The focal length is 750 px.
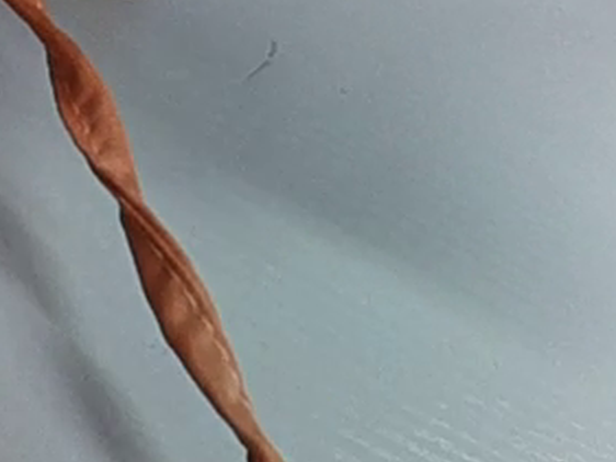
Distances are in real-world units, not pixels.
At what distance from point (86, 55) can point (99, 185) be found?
37 millimetres

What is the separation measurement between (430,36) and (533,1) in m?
0.053

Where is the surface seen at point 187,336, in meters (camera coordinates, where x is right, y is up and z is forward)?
(-0.020, -0.017, 0.122)

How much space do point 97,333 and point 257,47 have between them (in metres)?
0.083

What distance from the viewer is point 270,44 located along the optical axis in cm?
17.3

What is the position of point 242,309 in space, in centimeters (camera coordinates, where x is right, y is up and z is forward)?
(-1.1, -1.4, 12.8)

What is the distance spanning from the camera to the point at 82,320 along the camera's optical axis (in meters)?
0.119

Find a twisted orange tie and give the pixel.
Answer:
[167, 294]

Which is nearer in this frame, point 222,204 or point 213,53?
point 222,204

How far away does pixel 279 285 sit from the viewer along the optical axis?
0.133 meters

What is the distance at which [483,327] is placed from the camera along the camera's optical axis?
0.456ft

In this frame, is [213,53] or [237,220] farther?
[213,53]

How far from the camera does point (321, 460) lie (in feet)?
0.377

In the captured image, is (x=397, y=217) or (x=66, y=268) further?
(x=397, y=217)

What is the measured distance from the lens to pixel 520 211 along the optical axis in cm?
16.1

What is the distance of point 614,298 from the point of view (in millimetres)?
153

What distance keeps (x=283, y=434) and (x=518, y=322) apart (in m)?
0.054

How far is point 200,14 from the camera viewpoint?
0.173m
